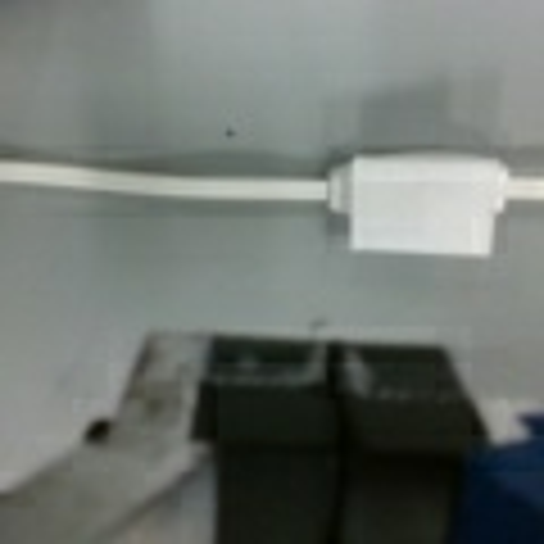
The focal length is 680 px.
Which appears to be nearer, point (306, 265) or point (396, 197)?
point (396, 197)

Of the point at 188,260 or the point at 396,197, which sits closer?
the point at 396,197

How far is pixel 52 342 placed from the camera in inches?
10.25

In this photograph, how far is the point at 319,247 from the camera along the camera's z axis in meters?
0.249

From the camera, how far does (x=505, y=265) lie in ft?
0.837

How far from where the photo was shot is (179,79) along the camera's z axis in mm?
225

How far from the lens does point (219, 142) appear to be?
0.758 ft

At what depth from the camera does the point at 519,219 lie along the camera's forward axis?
248 millimetres

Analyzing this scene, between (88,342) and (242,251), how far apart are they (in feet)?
0.227

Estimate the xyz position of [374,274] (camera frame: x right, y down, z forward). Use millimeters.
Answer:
(30, -7, 255)

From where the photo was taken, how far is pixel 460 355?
0.269m

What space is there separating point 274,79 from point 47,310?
0.118 m

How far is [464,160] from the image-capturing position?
22.3 centimetres

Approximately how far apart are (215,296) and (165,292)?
0.060ft

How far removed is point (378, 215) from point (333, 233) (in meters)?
0.032

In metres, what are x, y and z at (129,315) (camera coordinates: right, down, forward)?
(-0.062, 0.008, 0.257)
